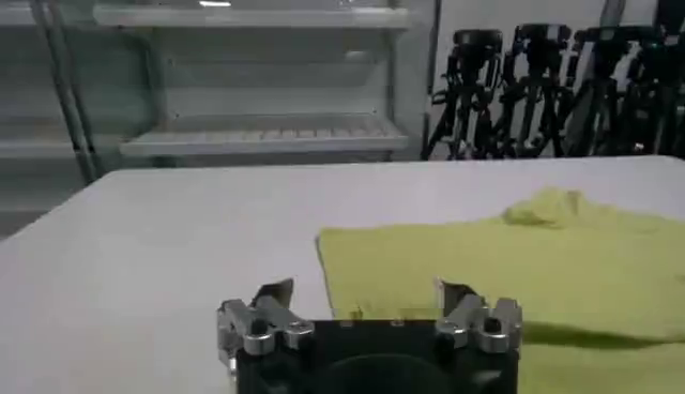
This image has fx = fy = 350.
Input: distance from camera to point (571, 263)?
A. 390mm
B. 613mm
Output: A
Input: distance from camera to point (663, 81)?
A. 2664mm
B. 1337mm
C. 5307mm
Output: B
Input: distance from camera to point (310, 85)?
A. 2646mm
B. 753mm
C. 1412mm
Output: C
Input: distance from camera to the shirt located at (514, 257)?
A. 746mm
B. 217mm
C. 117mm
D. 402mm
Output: D
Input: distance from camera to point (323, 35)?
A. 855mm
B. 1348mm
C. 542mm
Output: B
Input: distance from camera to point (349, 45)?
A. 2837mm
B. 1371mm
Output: B
